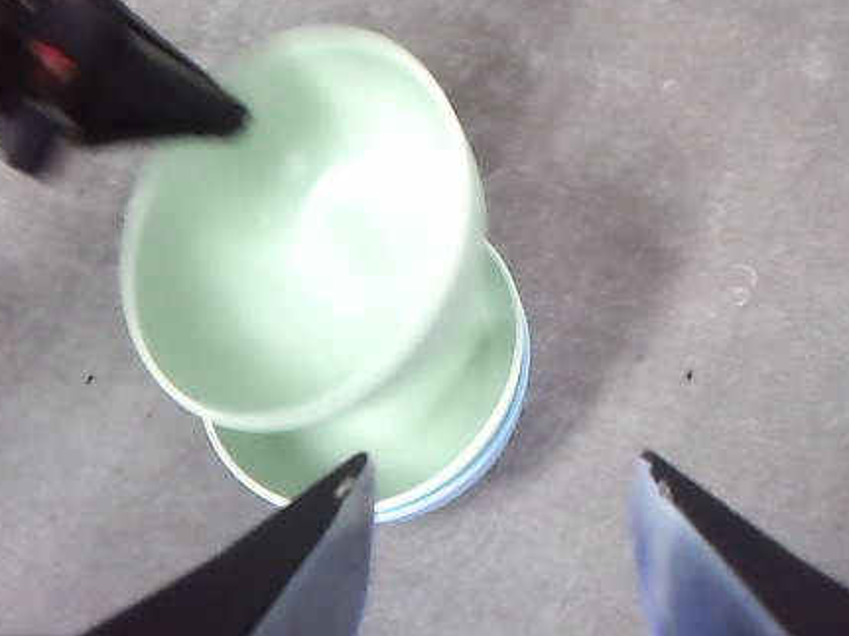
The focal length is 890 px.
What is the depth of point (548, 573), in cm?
36.9
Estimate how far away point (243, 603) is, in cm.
8.6
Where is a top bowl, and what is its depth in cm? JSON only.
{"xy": [300, 249], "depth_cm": 34.8}
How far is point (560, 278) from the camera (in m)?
0.431
